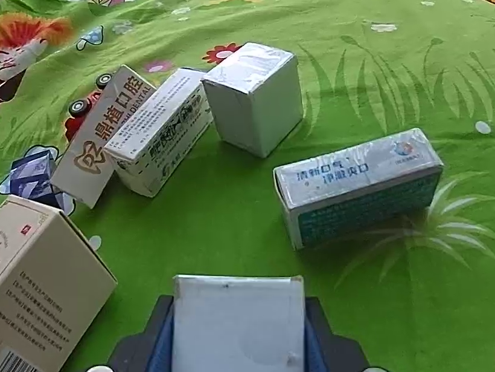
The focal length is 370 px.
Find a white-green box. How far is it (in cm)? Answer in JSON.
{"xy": [358, 189], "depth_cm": 14.0}
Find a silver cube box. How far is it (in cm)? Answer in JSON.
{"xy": [255, 97], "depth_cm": 17.0}
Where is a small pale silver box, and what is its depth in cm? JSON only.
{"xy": [236, 345], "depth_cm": 10.2}
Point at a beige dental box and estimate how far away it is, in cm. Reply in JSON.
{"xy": [103, 133], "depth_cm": 19.4}
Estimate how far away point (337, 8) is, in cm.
28.6
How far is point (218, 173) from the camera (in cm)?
20.2
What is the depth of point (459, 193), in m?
0.163
